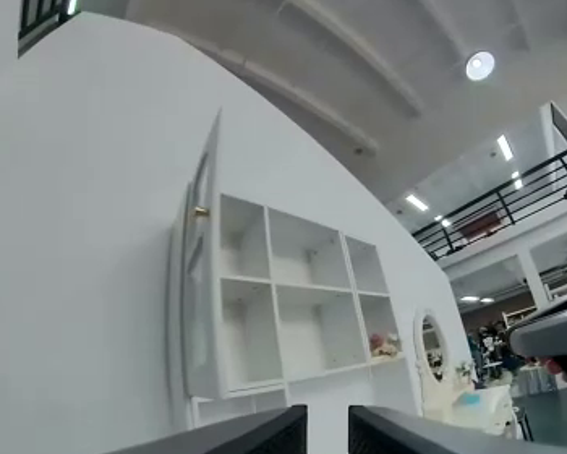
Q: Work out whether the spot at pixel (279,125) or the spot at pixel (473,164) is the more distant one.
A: spot at pixel (473,164)
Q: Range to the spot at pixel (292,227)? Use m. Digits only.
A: 1.079
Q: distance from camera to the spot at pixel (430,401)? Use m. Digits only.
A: 1.179
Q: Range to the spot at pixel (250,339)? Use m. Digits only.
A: 0.820
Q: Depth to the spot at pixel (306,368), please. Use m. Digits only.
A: 0.911
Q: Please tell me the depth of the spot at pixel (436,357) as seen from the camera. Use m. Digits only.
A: 1.572
